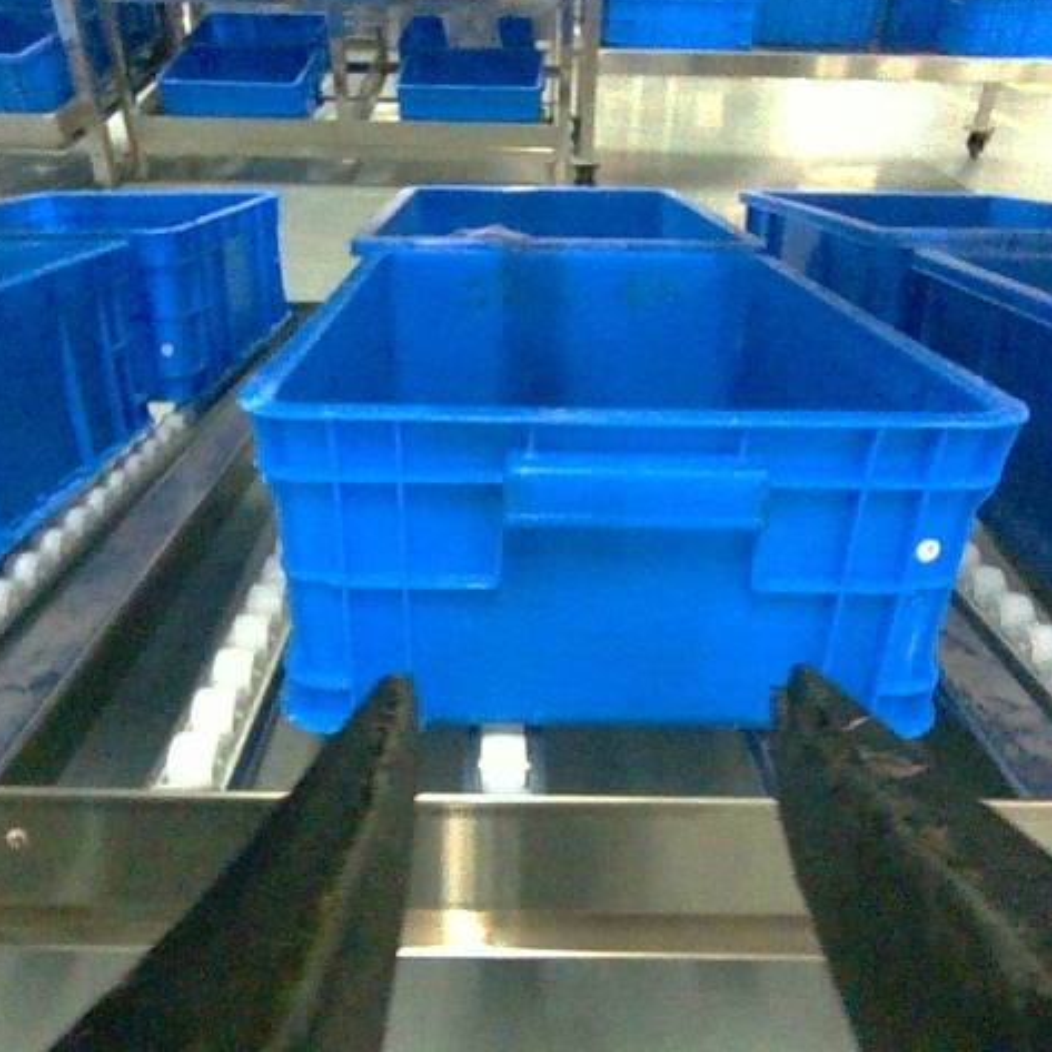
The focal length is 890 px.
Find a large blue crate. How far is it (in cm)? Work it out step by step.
Location: (614, 483)
Edges: (269, 486), (990, 491)
Span in pixels = √((990 − 269)² + (491 − 486)²) = 721 px
Real span ≈ 29.6 cm
Depth = focal length × real span ÷ span in pixels = 890 × 29.6 ÷ 721 = 36.5 cm
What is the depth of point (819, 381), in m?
0.561
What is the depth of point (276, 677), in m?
0.497
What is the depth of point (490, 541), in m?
0.369
